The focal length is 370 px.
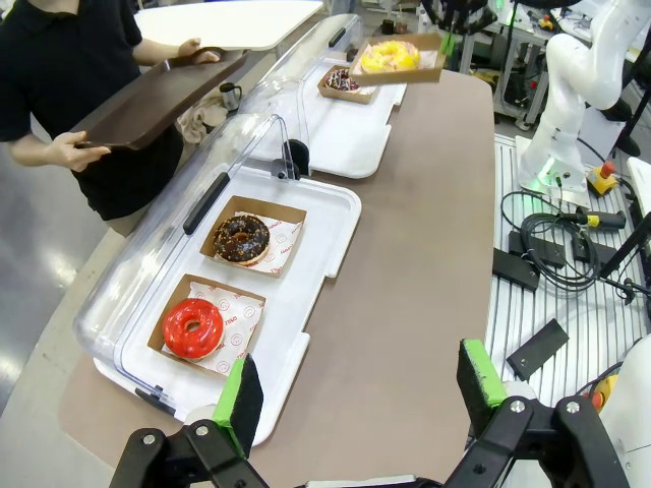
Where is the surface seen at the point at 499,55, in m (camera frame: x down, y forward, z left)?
(-1.425, 2.242, -1.292)

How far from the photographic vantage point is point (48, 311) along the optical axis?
1.528m

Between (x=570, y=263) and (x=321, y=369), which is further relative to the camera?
(x=570, y=263)

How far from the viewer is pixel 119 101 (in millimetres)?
655

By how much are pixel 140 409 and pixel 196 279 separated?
21.9 cm

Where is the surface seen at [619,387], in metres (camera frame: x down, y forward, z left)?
(0.154, 0.294, -0.329)

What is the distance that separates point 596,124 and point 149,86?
2.214 metres

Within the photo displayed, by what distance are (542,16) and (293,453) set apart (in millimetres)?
2785

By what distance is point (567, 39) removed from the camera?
64.3cm

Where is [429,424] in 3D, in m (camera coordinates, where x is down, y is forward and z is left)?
(0.237, 0.448, -0.143)

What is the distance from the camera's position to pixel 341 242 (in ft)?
1.956

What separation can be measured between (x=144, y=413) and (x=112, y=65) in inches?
27.30

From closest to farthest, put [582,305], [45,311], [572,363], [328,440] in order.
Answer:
[328,440] → [572,363] → [582,305] → [45,311]

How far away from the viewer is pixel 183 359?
0.488 meters

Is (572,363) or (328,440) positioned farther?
(572,363)

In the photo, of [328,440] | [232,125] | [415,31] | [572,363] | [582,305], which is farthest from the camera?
[415,31]

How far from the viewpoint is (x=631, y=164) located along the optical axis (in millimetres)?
854

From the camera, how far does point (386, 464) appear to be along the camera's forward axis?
419 millimetres

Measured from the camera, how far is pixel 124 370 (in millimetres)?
347

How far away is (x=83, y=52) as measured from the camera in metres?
0.562

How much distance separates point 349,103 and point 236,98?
0.975 m

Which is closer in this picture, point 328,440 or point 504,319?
point 328,440

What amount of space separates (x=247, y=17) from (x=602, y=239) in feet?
4.933
